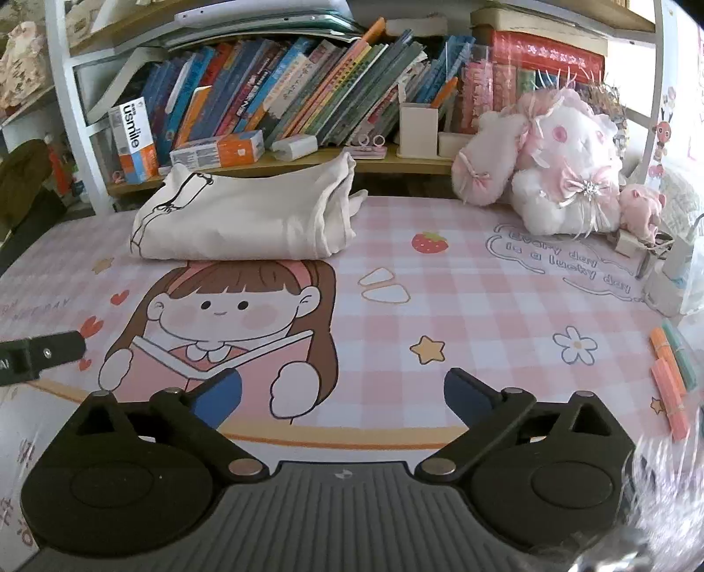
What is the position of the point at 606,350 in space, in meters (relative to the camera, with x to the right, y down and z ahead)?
(0.218, 0.047, 0.203)

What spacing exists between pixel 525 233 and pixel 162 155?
58.1 centimetres

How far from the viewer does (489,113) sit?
0.34m

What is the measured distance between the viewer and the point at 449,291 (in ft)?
0.89

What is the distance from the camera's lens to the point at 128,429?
60mm

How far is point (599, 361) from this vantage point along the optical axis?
19.7 centimetres

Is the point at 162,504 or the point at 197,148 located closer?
the point at 162,504

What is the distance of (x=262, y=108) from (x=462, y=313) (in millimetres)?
414

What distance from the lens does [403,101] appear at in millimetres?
403

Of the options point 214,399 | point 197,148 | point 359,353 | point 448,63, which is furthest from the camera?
point 197,148

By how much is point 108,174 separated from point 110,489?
64.2cm

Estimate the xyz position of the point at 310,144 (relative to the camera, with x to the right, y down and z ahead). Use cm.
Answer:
(-4.3, -21.4, 43.7)

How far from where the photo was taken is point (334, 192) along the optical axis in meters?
0.32

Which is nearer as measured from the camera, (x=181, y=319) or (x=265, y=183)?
(x=181, y=319)

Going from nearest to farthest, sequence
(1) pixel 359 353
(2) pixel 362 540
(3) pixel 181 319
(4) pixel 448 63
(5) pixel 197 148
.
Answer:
(2) pixel 362 540, (1) pixel 359 353, (3) pixel 181 319, (4) pixel 448 63, (5) pixel 197 148

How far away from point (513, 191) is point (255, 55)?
39.3cm

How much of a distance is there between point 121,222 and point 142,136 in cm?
14.8

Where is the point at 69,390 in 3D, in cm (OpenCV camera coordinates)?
(-23.6, 8.4, 20.5)

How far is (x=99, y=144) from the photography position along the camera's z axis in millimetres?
438

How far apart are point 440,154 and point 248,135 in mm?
277

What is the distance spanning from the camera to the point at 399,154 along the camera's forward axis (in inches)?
16.28

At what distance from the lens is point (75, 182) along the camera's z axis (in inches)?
19.85

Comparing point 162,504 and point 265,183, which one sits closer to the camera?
point 162,504
